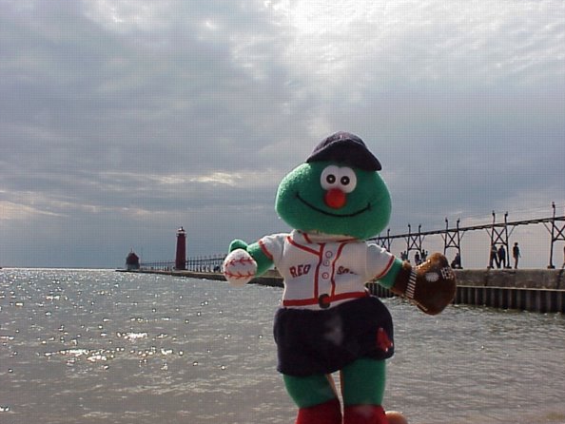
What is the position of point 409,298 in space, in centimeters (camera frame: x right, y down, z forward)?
(64, 44, 313)

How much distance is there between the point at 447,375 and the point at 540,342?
4728mm

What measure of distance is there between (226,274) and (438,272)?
106 cm

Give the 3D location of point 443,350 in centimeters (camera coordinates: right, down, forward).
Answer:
(325, 279, 1246)

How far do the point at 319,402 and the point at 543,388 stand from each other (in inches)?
260

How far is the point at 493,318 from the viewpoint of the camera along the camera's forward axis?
19559mm

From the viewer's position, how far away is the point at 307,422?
292 cm

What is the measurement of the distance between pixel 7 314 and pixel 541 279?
68.0 ft

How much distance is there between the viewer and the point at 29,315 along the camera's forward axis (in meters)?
23.9

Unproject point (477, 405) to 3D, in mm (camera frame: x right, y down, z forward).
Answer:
(2360, 2348, 7491)

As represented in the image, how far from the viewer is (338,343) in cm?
291

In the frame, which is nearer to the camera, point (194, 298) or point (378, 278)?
point (378, 278)

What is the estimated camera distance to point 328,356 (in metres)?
2.92

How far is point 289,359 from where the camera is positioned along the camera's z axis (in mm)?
2951

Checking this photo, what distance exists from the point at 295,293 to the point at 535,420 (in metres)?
4.92

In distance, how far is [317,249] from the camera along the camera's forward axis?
3074 millimetres

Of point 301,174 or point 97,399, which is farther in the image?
point 97,399

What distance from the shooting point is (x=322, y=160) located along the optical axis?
10.0 feet

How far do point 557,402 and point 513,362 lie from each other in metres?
3.26

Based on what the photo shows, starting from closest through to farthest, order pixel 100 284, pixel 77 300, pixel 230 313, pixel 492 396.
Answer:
1. pixel 492 396
2. pixel 230 313
3. pixel 77 300
4. pixel 100 284

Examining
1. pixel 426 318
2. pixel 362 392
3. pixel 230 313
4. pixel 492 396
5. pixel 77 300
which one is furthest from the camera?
pixel 77 300

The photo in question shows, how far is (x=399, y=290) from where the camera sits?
10.5 feet

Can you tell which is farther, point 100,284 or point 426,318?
point 100,284
